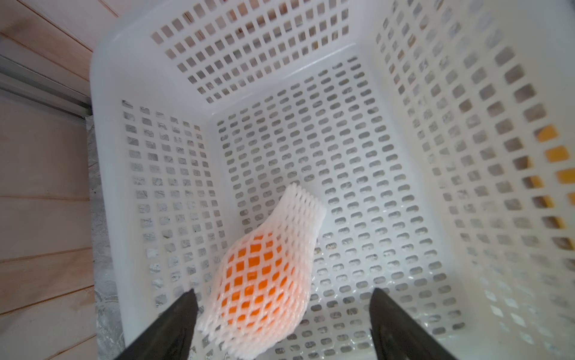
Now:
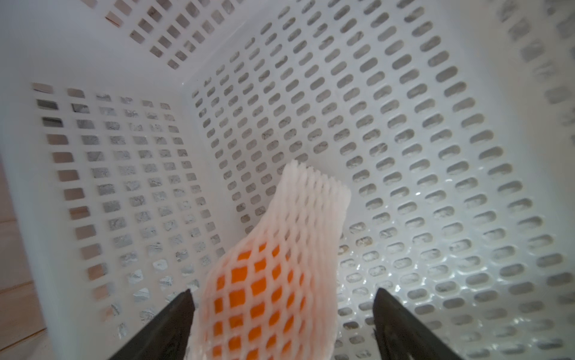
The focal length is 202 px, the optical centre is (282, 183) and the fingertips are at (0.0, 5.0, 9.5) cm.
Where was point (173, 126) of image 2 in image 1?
[201, 143]
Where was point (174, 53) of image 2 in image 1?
[213, 93]
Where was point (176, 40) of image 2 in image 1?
[218, 86]
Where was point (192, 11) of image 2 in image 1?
[234, 72]
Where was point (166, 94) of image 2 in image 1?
[199, 119]
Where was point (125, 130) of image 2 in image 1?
[171, 141]
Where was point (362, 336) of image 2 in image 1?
[323, 316]
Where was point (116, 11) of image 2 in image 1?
[185, 63]
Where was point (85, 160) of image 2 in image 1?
[147, 158]
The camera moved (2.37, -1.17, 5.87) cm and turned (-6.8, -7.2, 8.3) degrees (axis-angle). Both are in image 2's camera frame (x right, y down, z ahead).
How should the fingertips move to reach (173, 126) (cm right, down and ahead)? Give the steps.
Same point in image 1: (201, 143)
Lens distortion: small
Corrected for the turn = (201, 143) rotated by (6.8, 7.2, -8.3) degrees = (221, 130)
Parallax in x = 221 - 173 = 48 px
Pixels from centre = 221 - 282 = -61 px
Depth = (focal length × move right - pixels from centre × move ahead) / parallax = (202 × 2.37 - (-61) × 5.87) / 48 = (478.74 - (-358.07)) / 48 = 836.81 / 48 = 17.4 cm
Right of the camera ≈ -9.4 cm
Down from the camera ≈ -4.7 cm
From the fingertips = (right, down, depth) - fingertips = (-9.4, -4.7, 17.4) - (0.0, 5.0, 9.5) = (-9.4, -9.7, 7.9) cm
Would the fingertips close on that exact spot? no
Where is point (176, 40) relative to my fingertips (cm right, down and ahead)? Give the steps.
Same point in image 1: (218, 86)
Lens distortion: small
Corrected for the turn = (218, 86) rotated by (6.8, 7.2, -8.3) degrees = (227, 68)
Parallax in x = 227 - 176 = 51 px
Pixels from centre = 227 - 282 = -55 px
Depth = (focal length × move right - pixels from centre × move ahead) / parallax = (202 × 2.37 - (-55) × 5.87) / 51 = (478.74 - (-322.85)) / 51 = 801.59 / 51 = 15.7 cm
Right of the camera ≈ -8.3 cm
Down from the camera ≈ -10.4 cm
From the fingertips = (right, down, depth) - fingertips = (-8.3, -10.4, 15.7) - (0.0, 5.0, 9.5) = (-8.3, -15.4, 6.2) cm
Would the fingertips close on that exact spot? no
